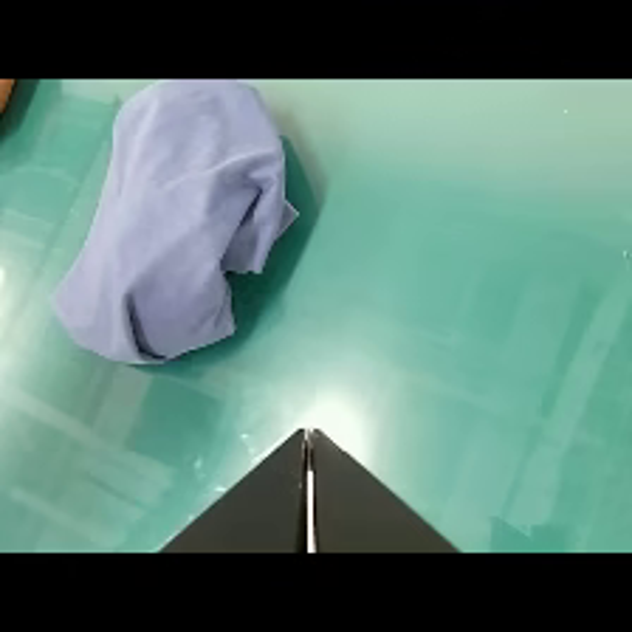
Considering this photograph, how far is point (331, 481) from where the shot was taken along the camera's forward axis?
0.137 m

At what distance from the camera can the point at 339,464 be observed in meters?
0.145

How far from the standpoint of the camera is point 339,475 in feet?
0.454

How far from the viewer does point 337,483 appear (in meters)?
0.135

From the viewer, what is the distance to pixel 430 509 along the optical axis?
0.430 metres

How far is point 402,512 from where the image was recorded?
0.122m

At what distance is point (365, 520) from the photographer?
0.391ft
